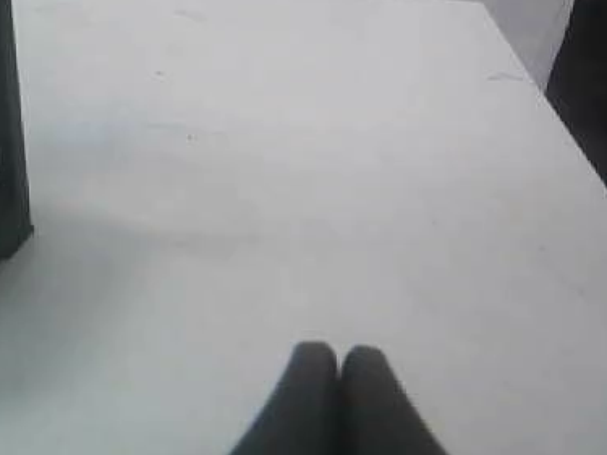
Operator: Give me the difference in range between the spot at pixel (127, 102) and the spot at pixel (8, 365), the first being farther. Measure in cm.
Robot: 16.5 centimeters
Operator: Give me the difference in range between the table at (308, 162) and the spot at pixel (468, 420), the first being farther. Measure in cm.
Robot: 13.4 centimeters
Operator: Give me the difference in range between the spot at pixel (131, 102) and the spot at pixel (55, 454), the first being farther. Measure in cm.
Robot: 19.4 centimeters
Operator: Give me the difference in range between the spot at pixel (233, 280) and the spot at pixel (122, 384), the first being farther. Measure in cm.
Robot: 5.0 centimeters
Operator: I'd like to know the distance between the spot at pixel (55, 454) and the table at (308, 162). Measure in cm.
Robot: 20.4 centimeters
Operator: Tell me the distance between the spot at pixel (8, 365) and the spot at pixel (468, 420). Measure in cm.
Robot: 15.9 centimeters
